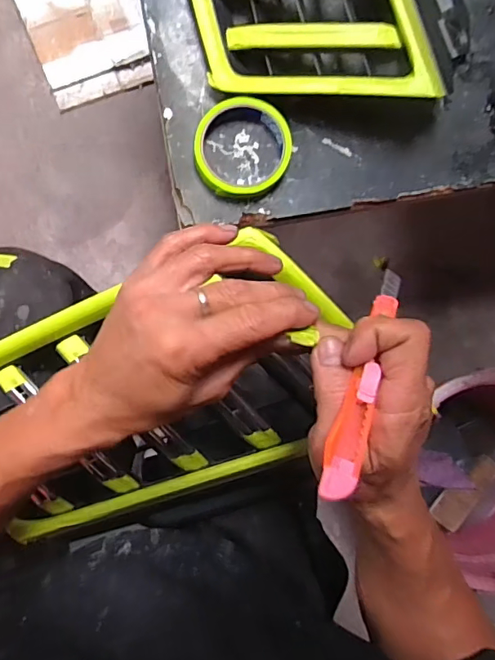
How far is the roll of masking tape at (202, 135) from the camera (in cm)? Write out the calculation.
Edge pixels: (242, 96), (242, 199)
True size across the line of sight ≈ 10.1 cm
Apparent size = 199 - 96 = 103 px
Focal length ≈ 480 px
Depth = focal length × true size / apparent size = 480 × 10.1 / 103 = 47.1 cm
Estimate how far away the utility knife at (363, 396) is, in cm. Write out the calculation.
Edge pixels: (385, 268), (336, 500)
True size across the line of sight ≈ 12.2 cm
Apparent size = √((385 - 336)² + (500 - 268)²) = 237 px
Depth = focal length × true size / apparent size = 480 × 12.2 / 237 = 24.7 cm
